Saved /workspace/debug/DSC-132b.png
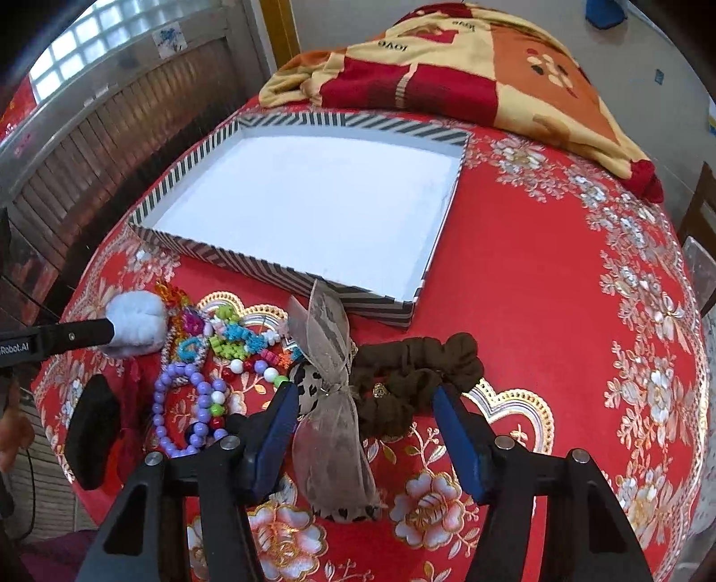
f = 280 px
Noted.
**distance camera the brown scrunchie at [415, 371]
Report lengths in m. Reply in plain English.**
Estimated at 0.14 meters.

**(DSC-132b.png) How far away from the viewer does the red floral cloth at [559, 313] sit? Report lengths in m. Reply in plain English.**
It's 0.17 meters away.

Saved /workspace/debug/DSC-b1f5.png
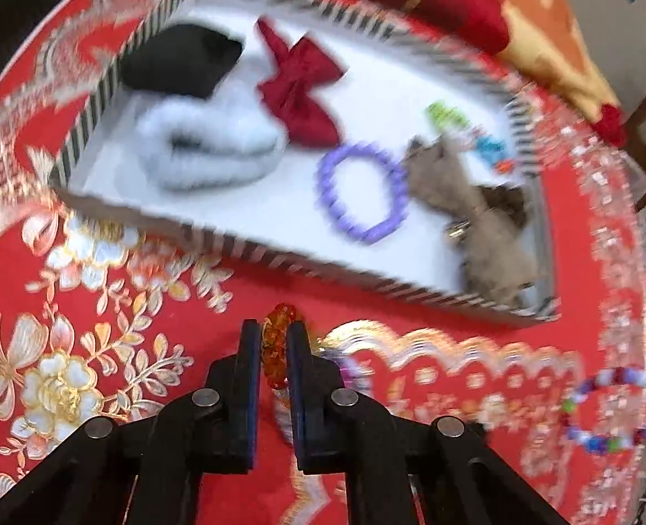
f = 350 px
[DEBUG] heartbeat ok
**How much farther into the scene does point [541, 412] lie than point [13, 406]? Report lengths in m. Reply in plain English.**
Point [541, 412] is 0.11 meters farther back.

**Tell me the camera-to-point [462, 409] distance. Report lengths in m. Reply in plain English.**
Approximately 0.21 meters.

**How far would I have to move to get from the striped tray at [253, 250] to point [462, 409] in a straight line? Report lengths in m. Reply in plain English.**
Looks like 0.17 meters.

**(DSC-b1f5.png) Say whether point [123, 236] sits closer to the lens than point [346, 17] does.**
Yep

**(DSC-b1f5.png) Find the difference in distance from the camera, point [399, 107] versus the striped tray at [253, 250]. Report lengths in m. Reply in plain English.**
About 0.10 meters further away.

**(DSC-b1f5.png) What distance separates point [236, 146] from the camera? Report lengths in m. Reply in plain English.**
The camera is 0.17 meters from point [236, 146].

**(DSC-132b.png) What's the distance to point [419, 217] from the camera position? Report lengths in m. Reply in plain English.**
Roughly 0.22 meters from the viewpoint.

